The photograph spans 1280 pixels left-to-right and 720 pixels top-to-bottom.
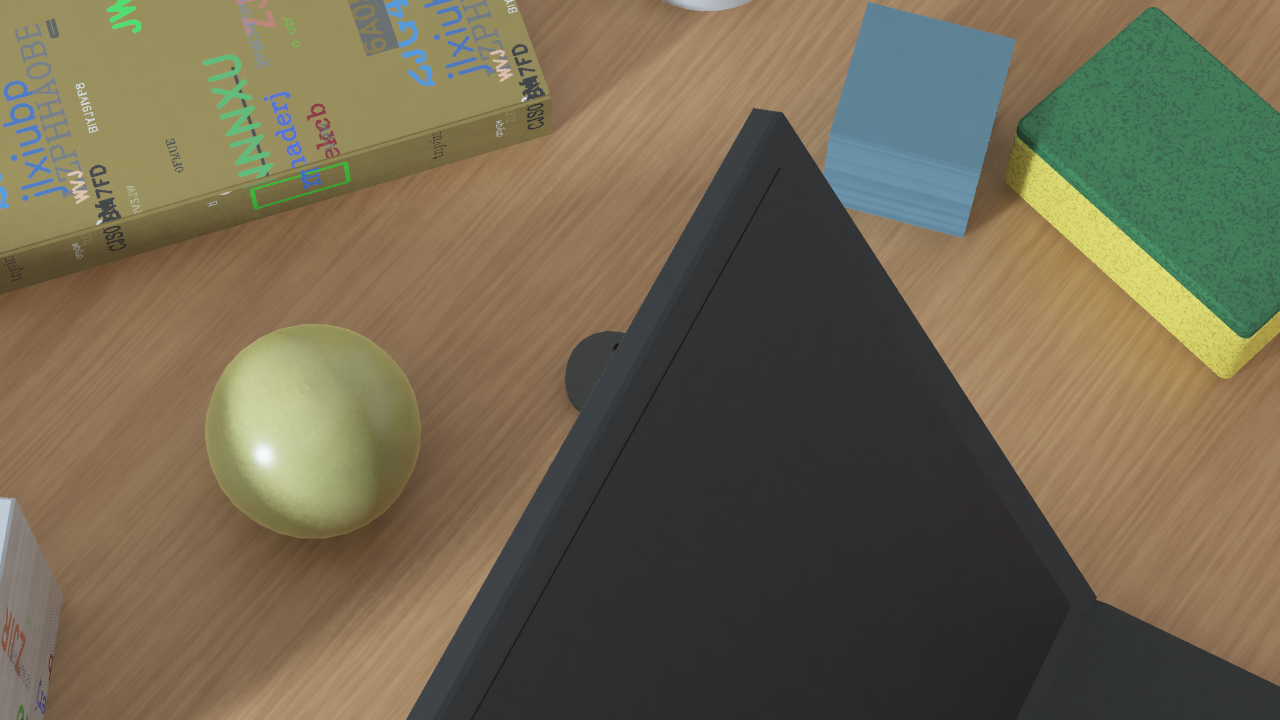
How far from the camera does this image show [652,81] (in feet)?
2.862

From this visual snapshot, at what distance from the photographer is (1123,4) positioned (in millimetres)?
885

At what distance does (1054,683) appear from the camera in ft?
2.591

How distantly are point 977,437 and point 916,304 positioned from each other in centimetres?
11.2

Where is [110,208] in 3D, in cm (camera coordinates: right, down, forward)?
(-14.6, -4.2, 82.8)

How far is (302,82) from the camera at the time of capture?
84.5 cm

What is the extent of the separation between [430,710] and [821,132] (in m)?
0.315

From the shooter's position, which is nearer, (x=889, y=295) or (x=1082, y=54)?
(x=889, y=295)

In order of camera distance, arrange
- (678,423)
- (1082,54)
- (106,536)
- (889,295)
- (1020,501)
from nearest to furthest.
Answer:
(678,423)
(889,295)
(1020,501)
(106,536)
(1082,54)

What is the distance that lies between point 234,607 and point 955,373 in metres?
0.208

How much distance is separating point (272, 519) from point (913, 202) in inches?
7.93

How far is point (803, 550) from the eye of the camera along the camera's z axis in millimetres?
686

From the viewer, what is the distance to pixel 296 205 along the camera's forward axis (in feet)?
2.798

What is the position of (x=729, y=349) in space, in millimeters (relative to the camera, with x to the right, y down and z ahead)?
(19, -2, 651)

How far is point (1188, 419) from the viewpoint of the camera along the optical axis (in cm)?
83.3

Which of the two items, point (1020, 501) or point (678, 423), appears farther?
point (1020, 501)

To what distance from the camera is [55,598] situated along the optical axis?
2.612 feet

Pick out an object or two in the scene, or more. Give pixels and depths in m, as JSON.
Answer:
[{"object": "ball", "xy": [313, 431], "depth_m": 0.769}, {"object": "block", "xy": [916, 118], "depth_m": 0.821}]
